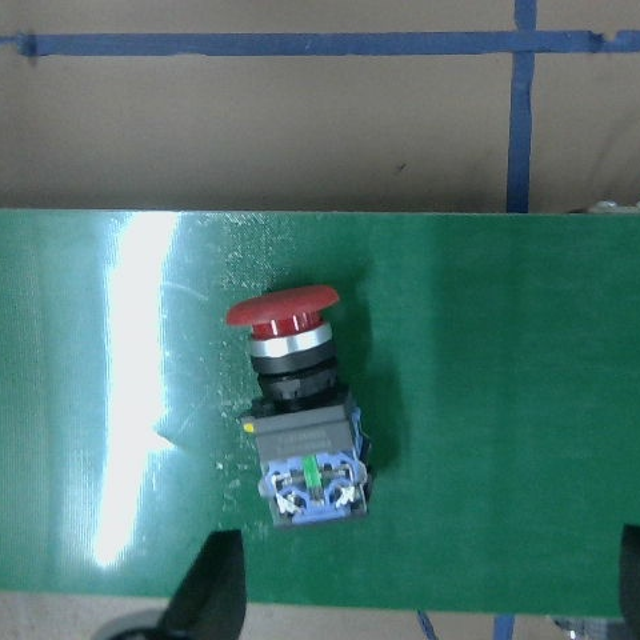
Tip to tip, the red-capped button measures about 0.04 metres.
In camera coordinates, the red-capped button has a depth of 0.21 metres.
